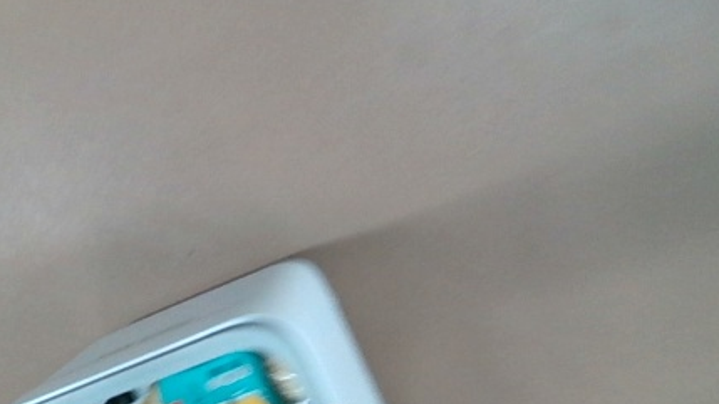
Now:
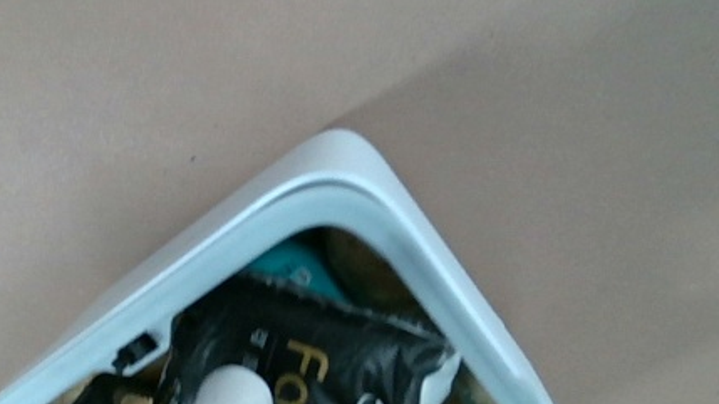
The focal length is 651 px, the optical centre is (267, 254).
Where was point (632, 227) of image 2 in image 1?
[503, 378]
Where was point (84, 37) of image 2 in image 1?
[134, 147]
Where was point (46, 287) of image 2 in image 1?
[58, 318]
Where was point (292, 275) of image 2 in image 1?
[235, 370]
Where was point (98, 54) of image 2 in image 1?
[141, 161]
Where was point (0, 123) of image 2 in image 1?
[56, 191]
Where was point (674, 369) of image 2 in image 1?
out of view
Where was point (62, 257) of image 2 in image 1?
[77, 299]
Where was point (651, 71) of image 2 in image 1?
[533, 270]
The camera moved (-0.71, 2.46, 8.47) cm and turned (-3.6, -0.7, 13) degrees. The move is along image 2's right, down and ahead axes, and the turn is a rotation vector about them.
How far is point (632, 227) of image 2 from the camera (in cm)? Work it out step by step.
Same point in image 1: (503, 378)
Lens distortion: small
Without the rotation = (503, 378) rotated by (3.6, 0.7, -13) degrees = (527, 280)
Disparity in x = 527 - 632 = -105 px
Pixels from centre = 527 - 267 = 260 px
Depth = (focal length * move right - pixels from centre * move ahead) / disparity = (651 * (-0.71) - 260 * 8.47) / (-105) = (-462.21 - 2202.2) / (-105) = -2664.41 / (-105) = 25.4 cm
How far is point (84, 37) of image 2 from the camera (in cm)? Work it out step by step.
Same point in image 1: (134, 147)
Lens distortion: small
Without the rotation = (134, 147) rotated by (3.6, 0.7, -13) degrees = (115, 137)
Disparity in y = 137 - 37 = 100 px
Pixels from centre = 137 - 254 = -117 px
Depth = (focal length * move down - pixels from centre * move ahead) / disparity = (651 * 2.46 - (-117) * 8.47) / 100 = (1601.46 - (-990.99)) / 100 = 2592.45 / 100 = 25.9 cm
